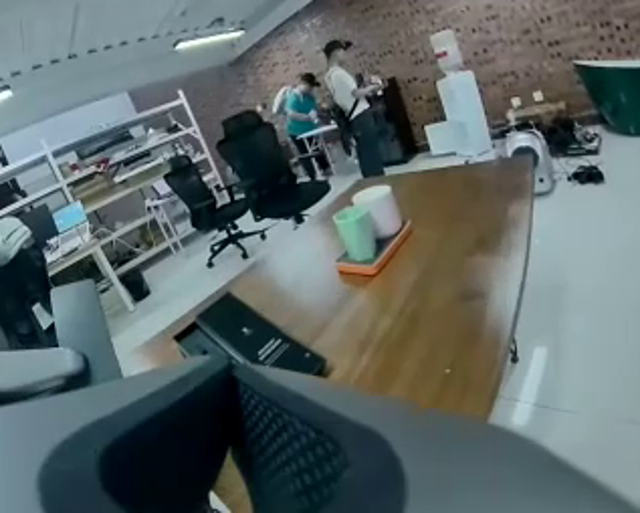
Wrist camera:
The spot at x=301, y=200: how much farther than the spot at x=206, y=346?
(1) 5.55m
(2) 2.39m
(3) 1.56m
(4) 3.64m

(3) 1.56m

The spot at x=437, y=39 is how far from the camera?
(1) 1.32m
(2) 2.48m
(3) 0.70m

(2) 2.48m

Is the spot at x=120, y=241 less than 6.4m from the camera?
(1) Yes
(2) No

(1) Yes

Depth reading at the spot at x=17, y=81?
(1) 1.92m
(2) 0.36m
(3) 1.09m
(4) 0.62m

(1) 1.92m

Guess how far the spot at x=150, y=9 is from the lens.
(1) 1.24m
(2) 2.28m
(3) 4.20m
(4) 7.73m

(2) 2.28m

